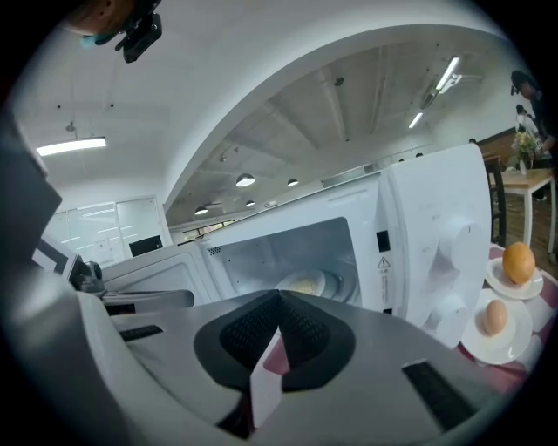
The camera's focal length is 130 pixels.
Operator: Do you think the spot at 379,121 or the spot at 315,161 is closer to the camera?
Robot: spot at 379,121
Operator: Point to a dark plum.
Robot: not visible
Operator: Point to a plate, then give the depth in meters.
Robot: 307,282, 0.29 metres
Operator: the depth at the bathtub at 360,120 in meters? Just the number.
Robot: not in view
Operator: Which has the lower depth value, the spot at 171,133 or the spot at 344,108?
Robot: spot at 171,133
